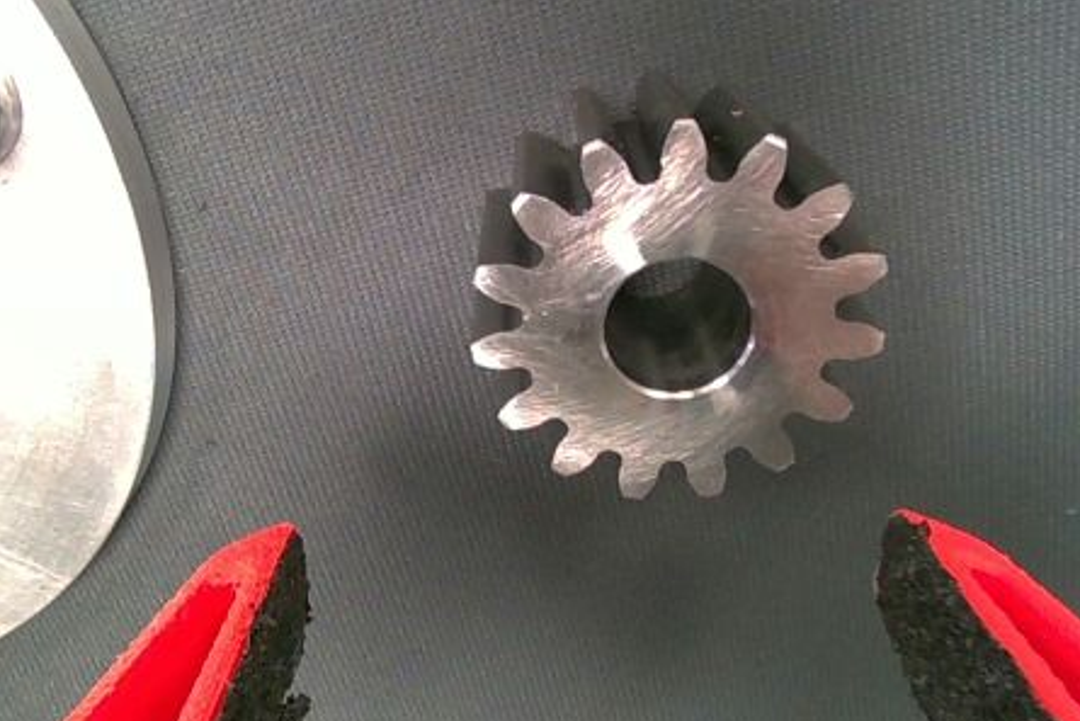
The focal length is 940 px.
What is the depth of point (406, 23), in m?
0.11
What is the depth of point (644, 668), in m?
0.15
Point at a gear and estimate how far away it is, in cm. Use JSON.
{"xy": [675, 375], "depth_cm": 10.1}
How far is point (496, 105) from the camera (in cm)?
11.0
